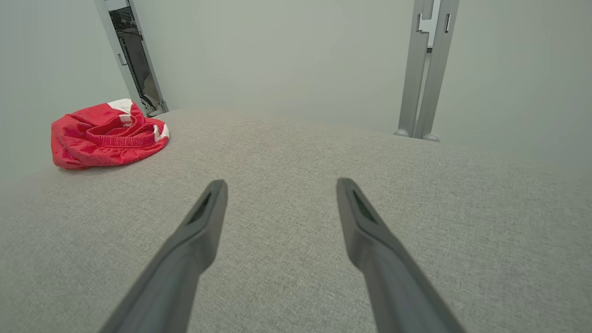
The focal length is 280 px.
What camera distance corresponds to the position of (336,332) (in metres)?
0.187

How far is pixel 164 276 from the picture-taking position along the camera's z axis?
0.216 ft

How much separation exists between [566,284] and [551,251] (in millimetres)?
31

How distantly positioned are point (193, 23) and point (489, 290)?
1034 mm

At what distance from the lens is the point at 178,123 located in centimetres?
53.8

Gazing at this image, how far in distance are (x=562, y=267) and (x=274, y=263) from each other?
0.719 ft

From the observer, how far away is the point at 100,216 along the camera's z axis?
1.002 ft

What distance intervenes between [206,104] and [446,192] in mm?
974

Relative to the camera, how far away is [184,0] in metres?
0.878

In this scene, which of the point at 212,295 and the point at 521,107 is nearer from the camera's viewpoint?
the point at 212,295

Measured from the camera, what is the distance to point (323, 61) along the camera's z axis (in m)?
0.751

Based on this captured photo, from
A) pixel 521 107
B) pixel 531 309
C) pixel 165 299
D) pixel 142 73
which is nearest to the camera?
pixel 165 299

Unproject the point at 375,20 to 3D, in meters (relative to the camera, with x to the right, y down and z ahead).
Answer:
(0.181, -0.332, 0.642)

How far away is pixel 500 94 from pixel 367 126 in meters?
0.295

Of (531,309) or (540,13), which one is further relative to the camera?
(540,13)

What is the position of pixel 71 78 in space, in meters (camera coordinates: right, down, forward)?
(-0.653, -0.256, 0.734)

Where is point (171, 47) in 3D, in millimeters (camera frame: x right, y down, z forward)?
(-478, -459, 1016)

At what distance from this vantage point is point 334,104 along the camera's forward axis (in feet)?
2.623

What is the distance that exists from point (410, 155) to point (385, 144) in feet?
0.144

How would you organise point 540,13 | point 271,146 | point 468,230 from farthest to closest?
point 540,13 > point 271,146 > point 468,230

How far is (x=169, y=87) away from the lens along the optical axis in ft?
3.748

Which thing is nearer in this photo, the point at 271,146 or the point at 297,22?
the point at 271,146

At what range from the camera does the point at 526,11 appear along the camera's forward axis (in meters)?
0.510
